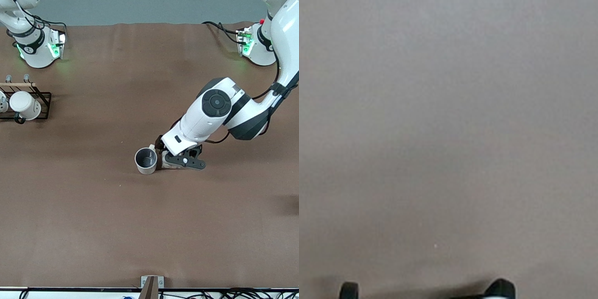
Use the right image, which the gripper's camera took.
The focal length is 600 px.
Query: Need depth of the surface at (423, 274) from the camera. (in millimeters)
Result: The distance from the camera to the surface at (423, 274) is 704 mm.
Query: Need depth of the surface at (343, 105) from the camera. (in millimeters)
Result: The distance from the camera to the surface at (343, 105) is 664 mm.
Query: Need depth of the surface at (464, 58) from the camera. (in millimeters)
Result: The distance from the camera to the surface at (464, 58) is 669 mm.
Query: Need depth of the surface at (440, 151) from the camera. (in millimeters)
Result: The distance from the camera to the surface at (440, 151) is 683 mm.
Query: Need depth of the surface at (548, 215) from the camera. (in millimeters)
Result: The distance from the camera to the surface at (548, 215) is 706 mm.
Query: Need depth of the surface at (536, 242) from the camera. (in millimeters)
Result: The distance from the camera to the surface at (536, 242) is 709 mm.
